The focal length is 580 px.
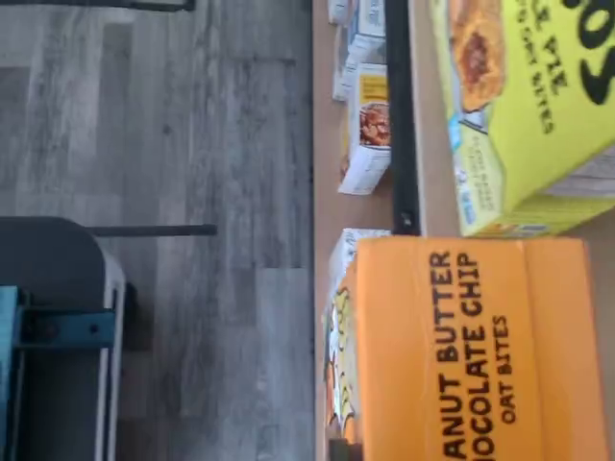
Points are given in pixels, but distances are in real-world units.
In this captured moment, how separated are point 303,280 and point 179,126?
374 millimetres

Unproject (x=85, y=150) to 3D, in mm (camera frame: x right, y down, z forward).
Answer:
(-421, -166, 1065)

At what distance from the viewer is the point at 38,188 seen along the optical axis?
1.040 meters

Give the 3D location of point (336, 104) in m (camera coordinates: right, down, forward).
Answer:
(0.038, -0.246, 1.042)

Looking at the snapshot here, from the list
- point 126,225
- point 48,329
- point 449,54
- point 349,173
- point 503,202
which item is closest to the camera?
point 503,202

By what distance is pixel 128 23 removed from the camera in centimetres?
114.2

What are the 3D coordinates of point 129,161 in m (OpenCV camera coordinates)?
(-0.341, -0.145, 1.064)

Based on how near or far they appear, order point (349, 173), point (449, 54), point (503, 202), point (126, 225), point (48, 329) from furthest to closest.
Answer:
point (126, 225), point (349, 173), point (48, 329), point (449, 54), point (503, 202)

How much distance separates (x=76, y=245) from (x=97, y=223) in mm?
361

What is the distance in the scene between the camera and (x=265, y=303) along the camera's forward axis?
39.79 inches

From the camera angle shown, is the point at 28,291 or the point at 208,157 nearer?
the point at 28,291

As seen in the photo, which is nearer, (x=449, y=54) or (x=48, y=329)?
(x=449, y=54)

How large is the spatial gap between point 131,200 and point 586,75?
942 mm

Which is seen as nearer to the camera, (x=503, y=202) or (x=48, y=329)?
(x=503, y=202)

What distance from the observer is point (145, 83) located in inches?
43.65

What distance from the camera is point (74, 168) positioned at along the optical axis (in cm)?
105.4

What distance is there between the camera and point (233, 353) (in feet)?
3.227

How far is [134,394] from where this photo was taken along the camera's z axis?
3.139ft

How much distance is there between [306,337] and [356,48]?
0.480 metres

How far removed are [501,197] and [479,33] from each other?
8.1 centimetres

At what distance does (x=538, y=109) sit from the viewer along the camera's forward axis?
0.234 metres

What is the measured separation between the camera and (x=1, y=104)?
3.537 feet

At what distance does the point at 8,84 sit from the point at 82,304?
63.8 centimetres
